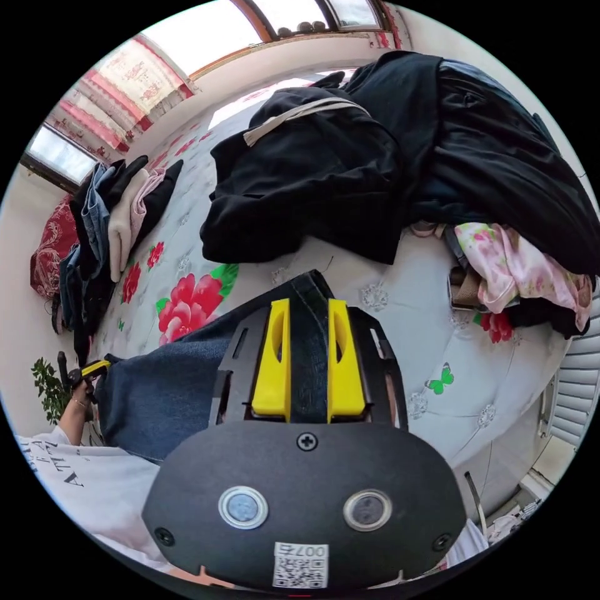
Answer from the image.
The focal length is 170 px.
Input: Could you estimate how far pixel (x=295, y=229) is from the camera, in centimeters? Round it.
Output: 21 centimeters
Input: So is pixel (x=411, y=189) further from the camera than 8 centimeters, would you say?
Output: Yes
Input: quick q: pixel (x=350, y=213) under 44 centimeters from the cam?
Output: Yes
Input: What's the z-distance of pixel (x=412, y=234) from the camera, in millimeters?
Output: 214 millimeters
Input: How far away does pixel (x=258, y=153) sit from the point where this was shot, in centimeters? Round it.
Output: 24 centimeters
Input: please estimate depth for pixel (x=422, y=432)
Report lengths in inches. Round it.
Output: 6 inches
